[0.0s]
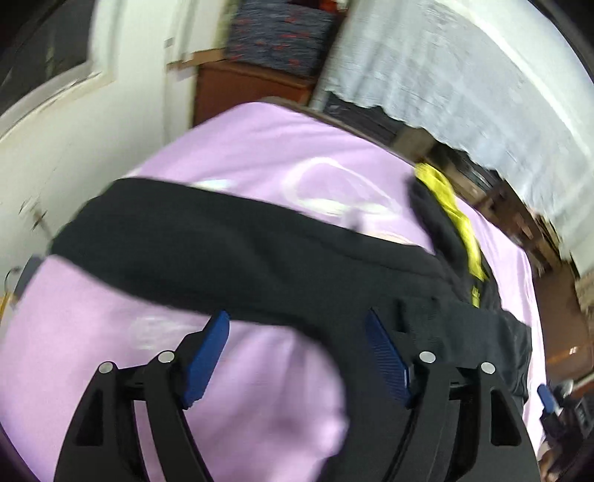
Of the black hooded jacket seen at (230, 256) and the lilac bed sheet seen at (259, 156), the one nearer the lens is the black hooded jacket.
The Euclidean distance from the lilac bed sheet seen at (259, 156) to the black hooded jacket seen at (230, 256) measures 17.1 cm.
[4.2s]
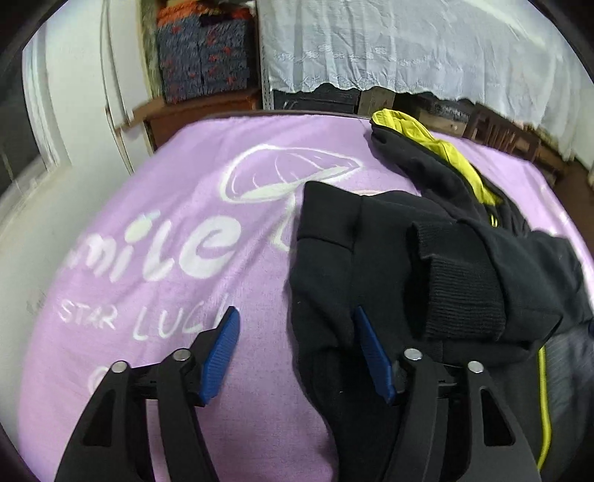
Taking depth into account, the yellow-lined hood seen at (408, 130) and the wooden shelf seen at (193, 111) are 98.9 cm apart.
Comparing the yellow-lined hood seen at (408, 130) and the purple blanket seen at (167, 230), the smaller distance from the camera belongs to the purple blanket.
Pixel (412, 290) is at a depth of 11.2 cm.
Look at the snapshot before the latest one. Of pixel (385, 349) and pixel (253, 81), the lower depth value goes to pixel (385, 349).
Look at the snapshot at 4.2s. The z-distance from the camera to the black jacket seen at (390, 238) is 13.8 cm.
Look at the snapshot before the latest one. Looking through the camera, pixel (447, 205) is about 31.8 cm away.
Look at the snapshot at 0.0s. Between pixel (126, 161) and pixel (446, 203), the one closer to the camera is pixel (446, 203).
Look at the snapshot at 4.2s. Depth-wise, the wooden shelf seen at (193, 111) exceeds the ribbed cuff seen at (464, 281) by 75.0 cm.
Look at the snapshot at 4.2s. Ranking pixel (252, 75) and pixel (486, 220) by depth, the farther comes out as pixel (252, 75).
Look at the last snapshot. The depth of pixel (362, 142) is 30.4 cm.
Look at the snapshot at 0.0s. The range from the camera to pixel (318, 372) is 15.0 cm.
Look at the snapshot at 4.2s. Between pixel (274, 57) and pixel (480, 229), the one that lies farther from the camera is pixel (274, 57).
